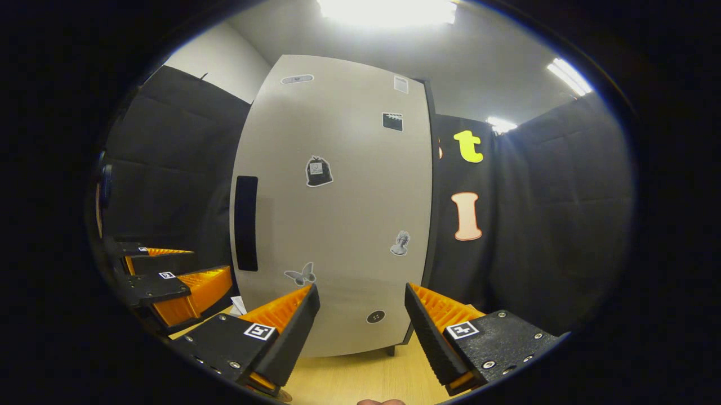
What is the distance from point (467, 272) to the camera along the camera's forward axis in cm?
81.0

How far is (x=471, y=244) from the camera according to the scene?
0.85 m

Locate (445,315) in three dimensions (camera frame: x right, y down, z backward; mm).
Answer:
(54, 79, -86)

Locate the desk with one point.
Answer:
(360,377)

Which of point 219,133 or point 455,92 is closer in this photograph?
point 219,133

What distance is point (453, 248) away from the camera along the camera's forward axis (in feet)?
2.83

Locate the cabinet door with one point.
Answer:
(338, 214)

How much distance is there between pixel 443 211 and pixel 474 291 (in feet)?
1.91

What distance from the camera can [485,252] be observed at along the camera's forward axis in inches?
32.04

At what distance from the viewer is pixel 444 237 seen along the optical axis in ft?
2.90

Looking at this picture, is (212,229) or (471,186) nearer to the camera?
(212,229)

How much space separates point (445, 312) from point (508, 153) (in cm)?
128.2

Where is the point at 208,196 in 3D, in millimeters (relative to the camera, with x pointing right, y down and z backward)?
(-834, -63, -717)

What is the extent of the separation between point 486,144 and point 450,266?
981 mm

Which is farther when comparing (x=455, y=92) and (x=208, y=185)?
(x=455, y=92)

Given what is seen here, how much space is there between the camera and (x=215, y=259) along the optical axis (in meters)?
0.69

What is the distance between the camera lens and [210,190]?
2.379 ft

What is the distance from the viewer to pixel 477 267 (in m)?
0.80

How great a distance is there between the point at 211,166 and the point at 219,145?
0.15m
